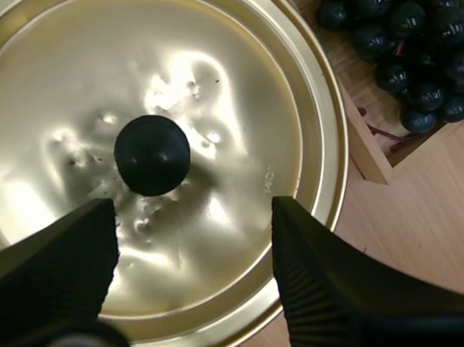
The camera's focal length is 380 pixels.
<question>Was the camera aimed too far left to have the shiny round gold metal lid centred?
(A) yes
(B) no</question>
<answer>B</answer>
<question>If the camera had to dodge the black knob, which way should it dodge, right or left?
(A) left
(B) right</question>
<answer>B</answer>
